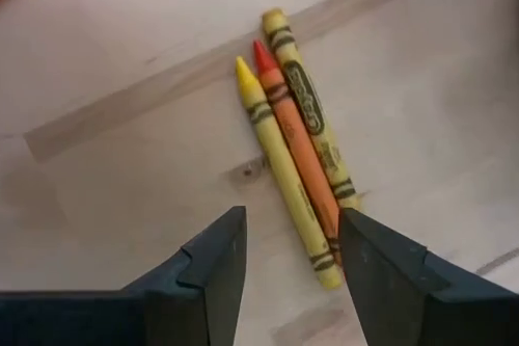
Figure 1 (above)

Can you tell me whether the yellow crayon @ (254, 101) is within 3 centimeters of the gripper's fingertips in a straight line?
No.
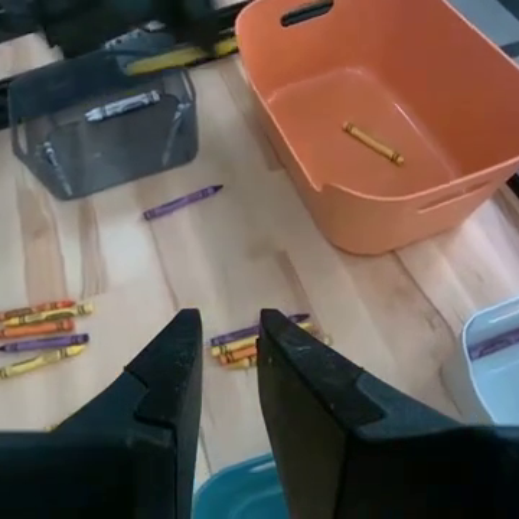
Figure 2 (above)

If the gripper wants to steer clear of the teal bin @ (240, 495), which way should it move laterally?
Left.
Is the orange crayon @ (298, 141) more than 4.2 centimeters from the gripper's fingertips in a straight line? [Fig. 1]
No.
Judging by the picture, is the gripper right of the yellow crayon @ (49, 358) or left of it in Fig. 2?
Right.
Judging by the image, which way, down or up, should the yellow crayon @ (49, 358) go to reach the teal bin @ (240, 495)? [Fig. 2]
Down.
